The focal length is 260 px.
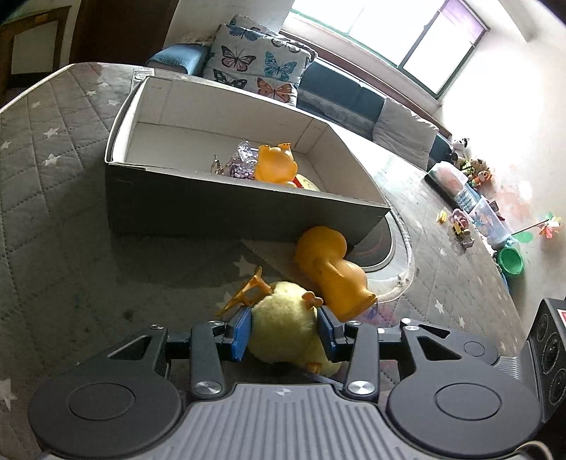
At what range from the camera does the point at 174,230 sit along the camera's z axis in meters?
0.204

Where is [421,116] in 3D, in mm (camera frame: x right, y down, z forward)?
(1408, -1369, 2193)

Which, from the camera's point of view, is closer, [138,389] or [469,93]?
[138,389]

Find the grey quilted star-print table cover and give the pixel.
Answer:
[53,184]

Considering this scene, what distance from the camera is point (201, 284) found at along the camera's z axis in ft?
0.649

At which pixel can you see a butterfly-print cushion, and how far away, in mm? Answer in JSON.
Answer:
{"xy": [258, 67], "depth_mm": 1281}

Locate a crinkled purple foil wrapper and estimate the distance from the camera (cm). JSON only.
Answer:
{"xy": [242, 161], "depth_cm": 25.6}

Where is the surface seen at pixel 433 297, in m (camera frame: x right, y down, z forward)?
(0.212, 0.069, 0.329)

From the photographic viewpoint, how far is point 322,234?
238 millimetres

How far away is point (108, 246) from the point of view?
0.177 metres

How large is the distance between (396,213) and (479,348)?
329mm

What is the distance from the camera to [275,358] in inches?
5.45

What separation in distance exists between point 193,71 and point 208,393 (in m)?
1.470

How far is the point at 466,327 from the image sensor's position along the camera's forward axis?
12.81 inches

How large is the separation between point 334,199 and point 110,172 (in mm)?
179

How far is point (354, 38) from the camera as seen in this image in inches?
76.95

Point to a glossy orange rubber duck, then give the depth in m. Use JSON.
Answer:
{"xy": [331, 271], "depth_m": 0.207}

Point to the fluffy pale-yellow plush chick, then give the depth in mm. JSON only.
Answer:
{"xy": [283, 329], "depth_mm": 134}

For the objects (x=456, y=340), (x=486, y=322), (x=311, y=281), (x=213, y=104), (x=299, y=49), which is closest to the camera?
(x=456, y=340)

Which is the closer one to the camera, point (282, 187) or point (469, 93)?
point (282, 187)

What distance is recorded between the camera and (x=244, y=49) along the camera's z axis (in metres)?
1.202

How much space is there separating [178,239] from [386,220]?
1.066ft
